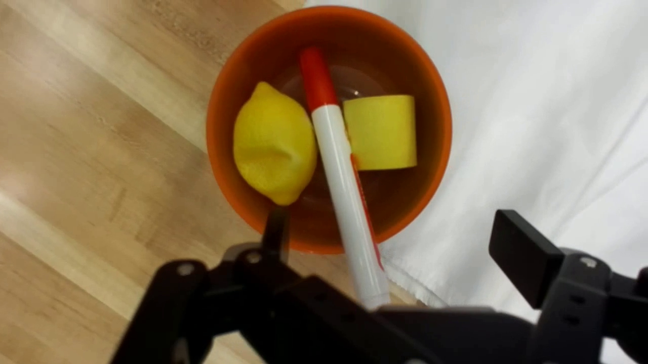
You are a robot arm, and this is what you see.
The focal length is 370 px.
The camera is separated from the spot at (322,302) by 3.4 in.
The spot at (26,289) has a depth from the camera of 10.4 in.
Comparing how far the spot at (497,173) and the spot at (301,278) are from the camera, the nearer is the spot at (301,278).
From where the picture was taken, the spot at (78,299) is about 10.4 in away.
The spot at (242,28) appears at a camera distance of 9.3 in.
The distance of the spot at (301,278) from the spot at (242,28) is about 7.5 in.
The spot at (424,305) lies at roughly 10.1 in from the camera.
